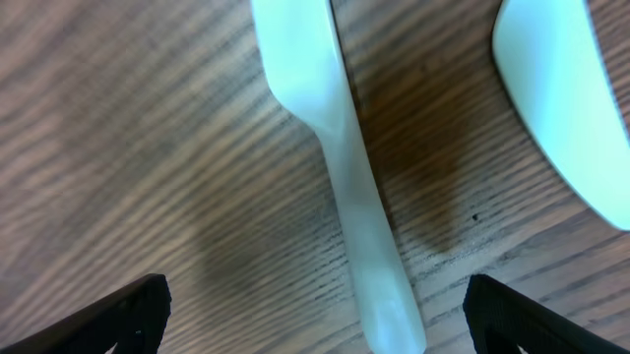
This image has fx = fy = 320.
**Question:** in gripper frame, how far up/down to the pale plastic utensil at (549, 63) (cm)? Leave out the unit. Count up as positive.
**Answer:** 6.3

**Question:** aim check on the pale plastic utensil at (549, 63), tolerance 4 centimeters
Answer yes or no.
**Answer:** no

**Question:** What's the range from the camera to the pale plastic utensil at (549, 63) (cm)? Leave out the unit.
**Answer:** 8.7

